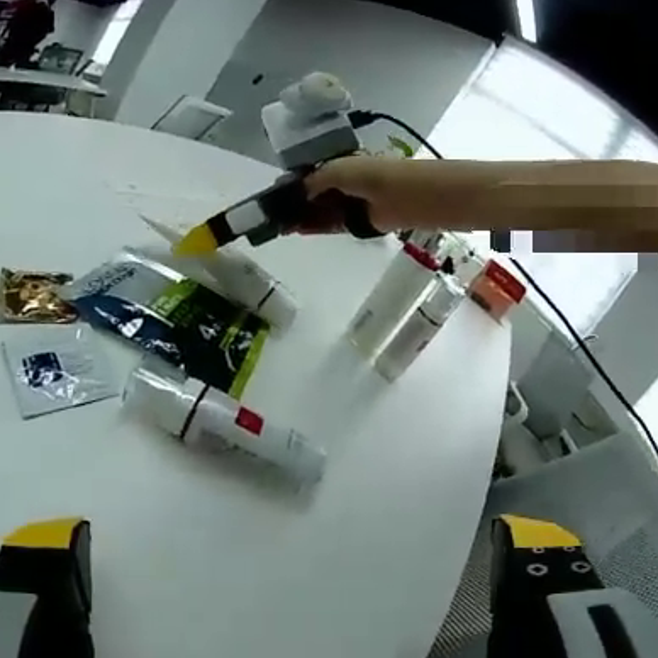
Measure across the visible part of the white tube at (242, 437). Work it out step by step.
True size: about 12.3 cm
Edges: (128, 380), (321, 477)
Apparent size = sqrt((321 - 128)^2 + (477 - 380)^2) = 216 px
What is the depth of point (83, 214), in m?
0.327
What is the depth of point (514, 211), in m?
0.194
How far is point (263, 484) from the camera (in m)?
0.206
